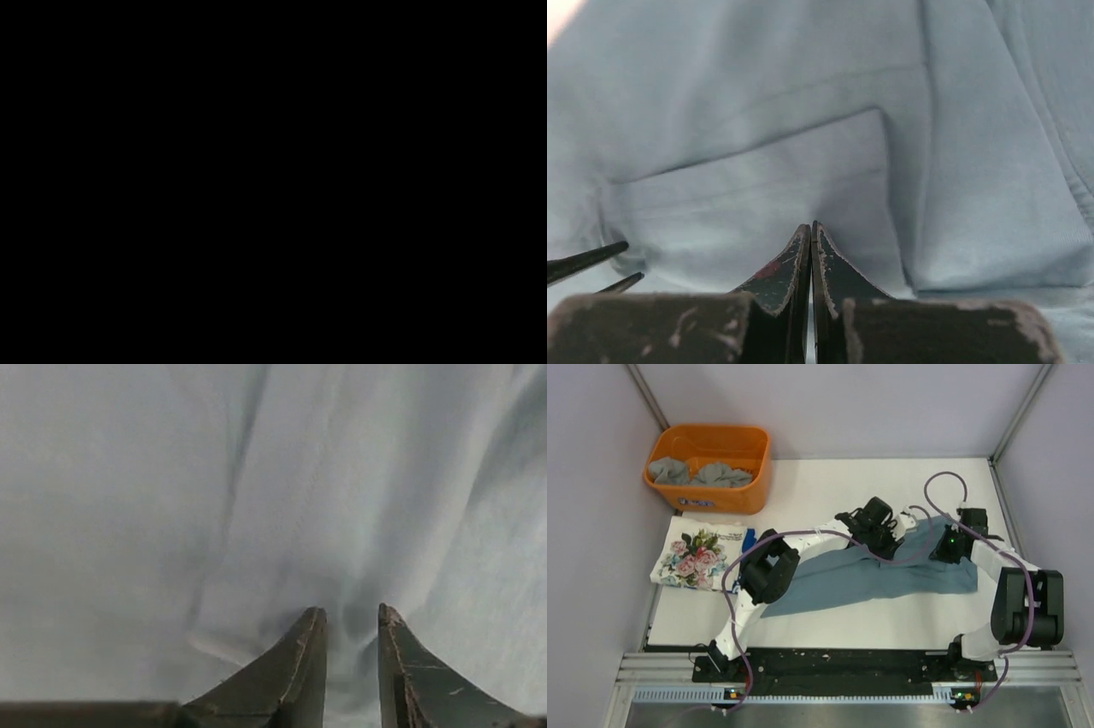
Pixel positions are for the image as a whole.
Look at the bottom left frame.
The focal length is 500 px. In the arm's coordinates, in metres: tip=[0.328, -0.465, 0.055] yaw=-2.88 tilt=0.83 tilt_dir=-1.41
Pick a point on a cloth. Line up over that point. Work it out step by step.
Cloth: pixel (355, 478)
Spot straight below the gripper: (343, 607)
Error right in the image ~ 0.004 m
Error up in the image ~ 0.045 m
Image right, in the arm's axes = (cos(yaw), sin(yaw)) = (cos(-2.88), sin(-2.88)) = (-0.966, -0.259)
Image up, in the arm's axes = (-sin(yaw), cos(yaw)) = (0.259, -0.966)
Move = error right * image right + error up * image up = 0.004 * (-0.966, -0.259) + 0.045 * (0.259, -0.966) = (0.008, -0.045) m
Target = tip + move = (0.328, -0.465) + (0.008, -0.045) = (0.336, -0.510) m
Length of the move = sqrt(0.008**2 + (-0.045)**2) = 0.046 m
Already lined up (within 0.02 m)? 0.046 >= 0.02, so no
